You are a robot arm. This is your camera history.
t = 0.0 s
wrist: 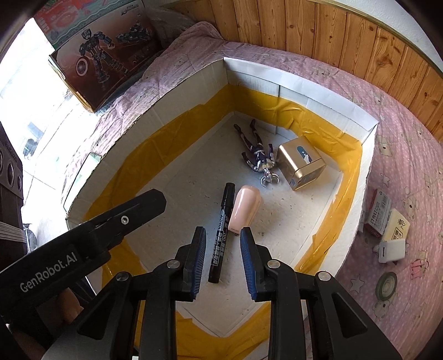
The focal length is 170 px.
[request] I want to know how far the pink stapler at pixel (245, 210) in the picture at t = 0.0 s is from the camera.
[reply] 19.0 cm
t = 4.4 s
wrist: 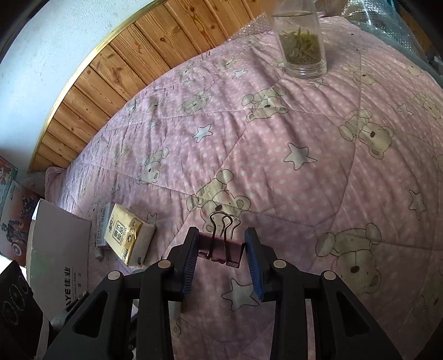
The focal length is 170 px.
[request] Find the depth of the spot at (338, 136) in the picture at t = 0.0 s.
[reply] 17.5 cm
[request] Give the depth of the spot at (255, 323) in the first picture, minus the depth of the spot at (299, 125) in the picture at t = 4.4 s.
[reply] -3.1 cm
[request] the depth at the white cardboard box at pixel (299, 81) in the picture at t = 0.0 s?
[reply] 15.4 cm
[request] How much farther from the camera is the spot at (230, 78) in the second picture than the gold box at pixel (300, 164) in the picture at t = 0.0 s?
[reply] 5.6 cm
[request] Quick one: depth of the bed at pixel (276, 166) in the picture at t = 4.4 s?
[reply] 14.7 cm
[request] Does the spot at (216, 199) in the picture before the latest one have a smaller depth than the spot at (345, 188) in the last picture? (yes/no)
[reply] no
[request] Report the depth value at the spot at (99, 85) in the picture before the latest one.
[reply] 42.8 cm
